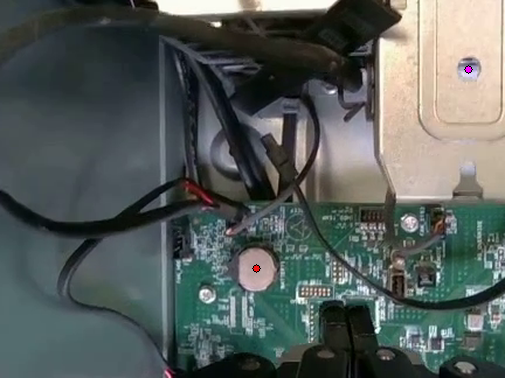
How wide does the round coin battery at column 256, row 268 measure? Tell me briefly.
Approximately 0.9 inches.
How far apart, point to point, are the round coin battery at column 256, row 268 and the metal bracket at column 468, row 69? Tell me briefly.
Just about 5.1 inches.
